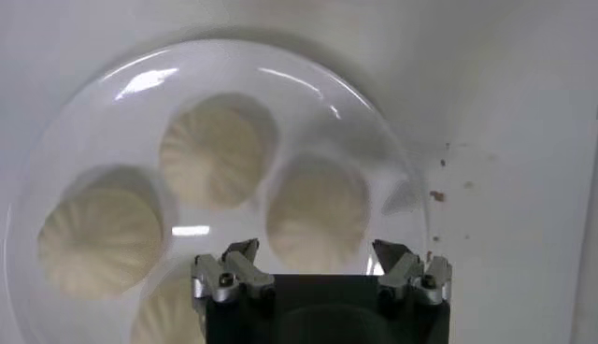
Compute the depth of pixel (319, 36) in camera coordinates. (Unit: mm) Digits only.

263

What's the camera depth reading for pixel (380, 104), in mm? Digits only.

269

what depth is pixel (422, 190) at
(Unit: mm) Digits only.

274

Judging from the image, how far is pixel (422, 190) from pixel (319, 36), in mm? Digits only.

163

Between pixel (441, 106) and pixel (554, 114), what's the distance, in mm? Digits only.

110

